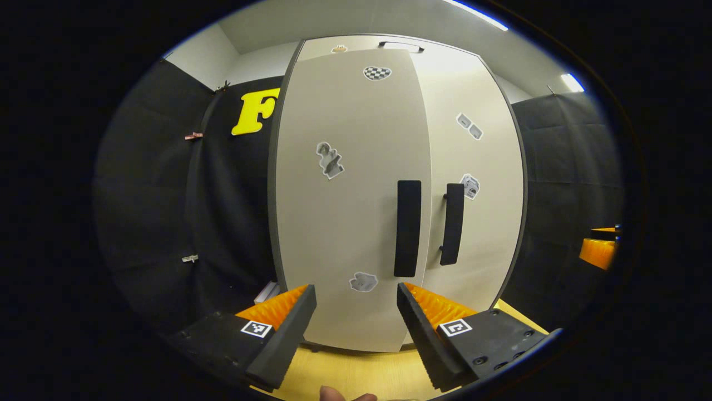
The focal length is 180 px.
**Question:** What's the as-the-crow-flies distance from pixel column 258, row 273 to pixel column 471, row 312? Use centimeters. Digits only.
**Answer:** 97.2

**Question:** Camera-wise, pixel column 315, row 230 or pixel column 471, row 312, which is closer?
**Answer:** pixel column 471, row 312

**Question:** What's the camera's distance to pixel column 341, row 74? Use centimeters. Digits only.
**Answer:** 23.2

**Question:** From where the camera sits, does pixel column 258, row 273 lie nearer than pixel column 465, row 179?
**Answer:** Nope

